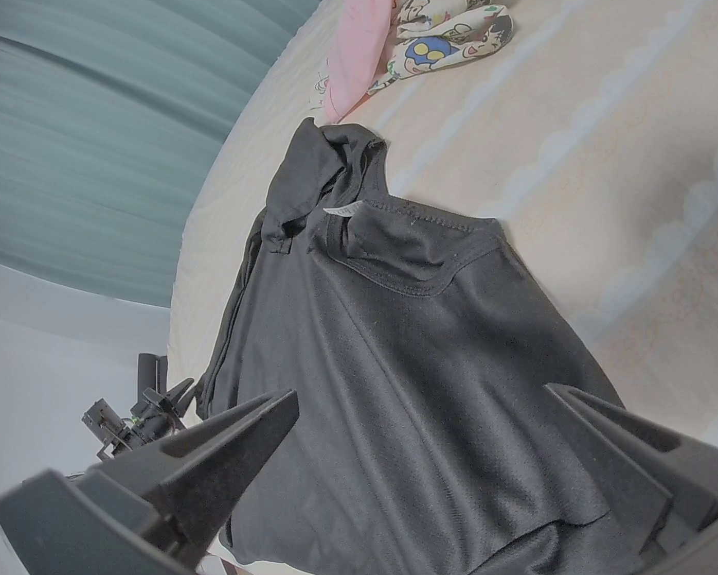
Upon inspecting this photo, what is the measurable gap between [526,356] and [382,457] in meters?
0.108

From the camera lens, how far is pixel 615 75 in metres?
0.076

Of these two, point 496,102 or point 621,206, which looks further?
point 496,102

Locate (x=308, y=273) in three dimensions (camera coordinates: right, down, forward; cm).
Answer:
(-4.6, -1.3, 24.6)

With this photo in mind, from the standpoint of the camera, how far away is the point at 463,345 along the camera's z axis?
0.130m

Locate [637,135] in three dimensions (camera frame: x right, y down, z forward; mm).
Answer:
(134, -73, 72)

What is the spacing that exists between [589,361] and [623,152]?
10.4cm

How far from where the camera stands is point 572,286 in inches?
3.81

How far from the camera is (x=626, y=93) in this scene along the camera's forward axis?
2.89 inches

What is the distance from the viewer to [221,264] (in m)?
0.525

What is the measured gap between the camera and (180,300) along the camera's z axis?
93.1cm

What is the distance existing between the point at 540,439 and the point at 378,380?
0.099 metres

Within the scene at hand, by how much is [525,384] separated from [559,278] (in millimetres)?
52

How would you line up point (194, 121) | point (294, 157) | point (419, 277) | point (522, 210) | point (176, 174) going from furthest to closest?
point (176, 174) → point (194, 121) → point (294, 157) → point (419, 277) → point (522, 210)

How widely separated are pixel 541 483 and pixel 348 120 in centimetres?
33.9

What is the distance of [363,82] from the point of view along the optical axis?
226mm

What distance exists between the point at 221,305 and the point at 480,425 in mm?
471

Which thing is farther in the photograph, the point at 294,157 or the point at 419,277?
the point at 294,157

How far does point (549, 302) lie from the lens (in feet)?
0.326

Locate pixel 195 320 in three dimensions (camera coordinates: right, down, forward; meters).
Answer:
(-0.416, 0.088, 0.643)

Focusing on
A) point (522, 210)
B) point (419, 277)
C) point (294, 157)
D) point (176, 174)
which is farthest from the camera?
point (176, 174)

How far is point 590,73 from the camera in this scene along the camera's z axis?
88mm

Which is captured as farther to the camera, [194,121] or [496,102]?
[194,121]
